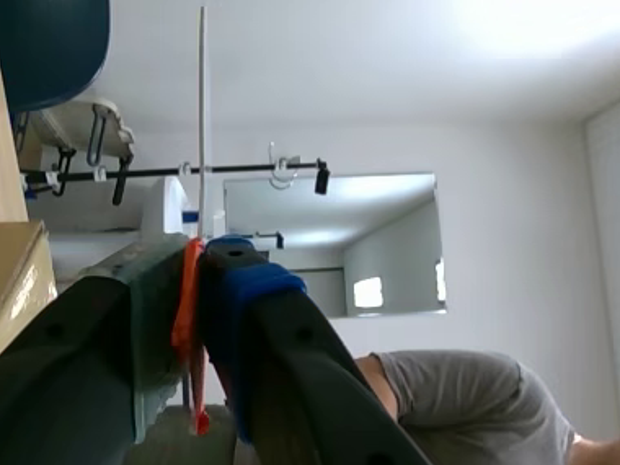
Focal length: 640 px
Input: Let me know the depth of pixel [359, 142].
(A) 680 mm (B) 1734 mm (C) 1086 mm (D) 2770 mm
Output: (D)
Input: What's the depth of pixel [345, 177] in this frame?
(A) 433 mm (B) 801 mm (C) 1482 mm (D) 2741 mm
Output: (D)
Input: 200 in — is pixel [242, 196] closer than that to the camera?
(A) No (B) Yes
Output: (B)
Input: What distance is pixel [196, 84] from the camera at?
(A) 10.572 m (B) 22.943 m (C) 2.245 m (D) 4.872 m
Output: (C)
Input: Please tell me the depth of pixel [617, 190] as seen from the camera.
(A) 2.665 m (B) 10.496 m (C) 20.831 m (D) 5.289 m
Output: (A)
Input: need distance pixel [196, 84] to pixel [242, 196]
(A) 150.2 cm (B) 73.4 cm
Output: (B)
